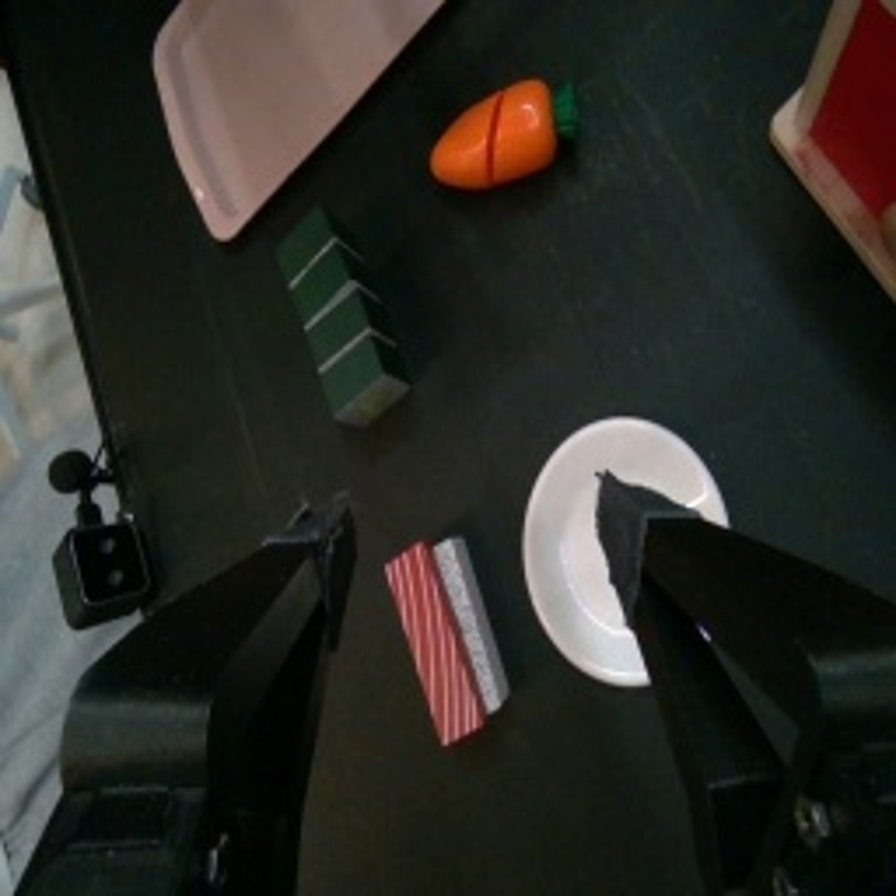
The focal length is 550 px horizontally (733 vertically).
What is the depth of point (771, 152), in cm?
26.8
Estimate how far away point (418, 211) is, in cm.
33.5
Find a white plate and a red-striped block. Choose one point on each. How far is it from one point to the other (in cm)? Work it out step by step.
White plate: pixel (575, 600), depth: about 27.8 cm
Red-striped block: pixel (428, 621), depth: about 29.0 cm
Offset across the image: about 7.5 cm
Depth offset = 29.0 - 27.8 = 1.2 cm
Straight-line distance = sqrt(offset across the image^2 + depth offset^2) = sqrt(7.5^2 + 1.2^2) = 7.6 cm
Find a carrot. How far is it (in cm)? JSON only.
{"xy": [512, 134], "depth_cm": 28.2}
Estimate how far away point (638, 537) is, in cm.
12.1
